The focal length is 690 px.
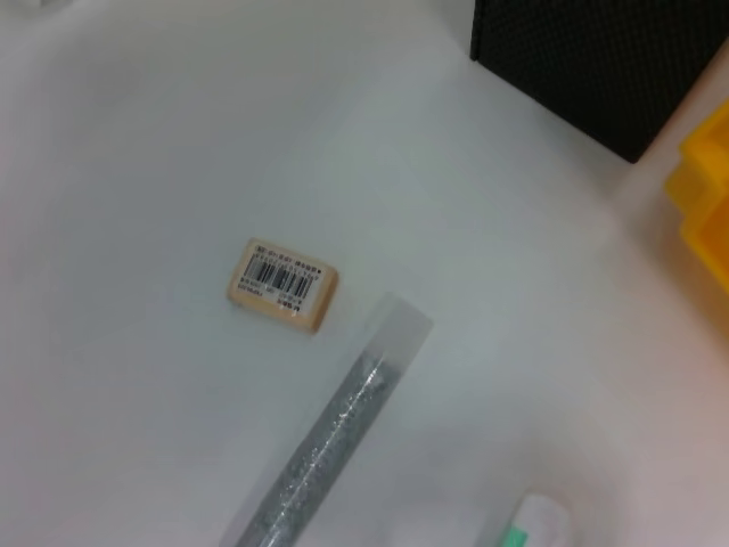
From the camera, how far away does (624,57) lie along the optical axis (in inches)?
7.72

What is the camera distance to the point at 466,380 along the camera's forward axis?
0.732 ft

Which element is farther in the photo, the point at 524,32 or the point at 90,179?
the point at 90,179

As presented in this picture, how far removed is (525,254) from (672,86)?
6.8 centimetres

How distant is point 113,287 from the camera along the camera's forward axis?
24.0cm

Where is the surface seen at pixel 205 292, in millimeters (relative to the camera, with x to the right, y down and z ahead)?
(-57, 6, 237)

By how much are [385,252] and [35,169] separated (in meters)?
0.132

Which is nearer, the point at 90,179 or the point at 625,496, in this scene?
the point at 625,496

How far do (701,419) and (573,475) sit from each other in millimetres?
43

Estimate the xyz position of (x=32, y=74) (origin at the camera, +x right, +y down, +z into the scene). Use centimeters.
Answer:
(-12.9, -7.6, 26.5)

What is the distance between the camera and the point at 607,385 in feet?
0.721

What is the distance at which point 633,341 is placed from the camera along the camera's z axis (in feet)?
0.731

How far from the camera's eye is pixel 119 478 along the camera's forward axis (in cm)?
22.2

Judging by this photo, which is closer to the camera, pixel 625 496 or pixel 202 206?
pixel 625 496

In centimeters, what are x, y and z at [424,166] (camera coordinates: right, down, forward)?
(1.8, -3.8, 24.4)

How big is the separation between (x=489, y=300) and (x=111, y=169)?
5.64 inches

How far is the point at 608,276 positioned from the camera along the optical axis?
0.751 ft

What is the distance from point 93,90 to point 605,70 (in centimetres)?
18.2

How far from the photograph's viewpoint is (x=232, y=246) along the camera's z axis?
241 mm

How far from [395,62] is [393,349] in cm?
10.7

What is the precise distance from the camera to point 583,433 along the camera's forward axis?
0.216m
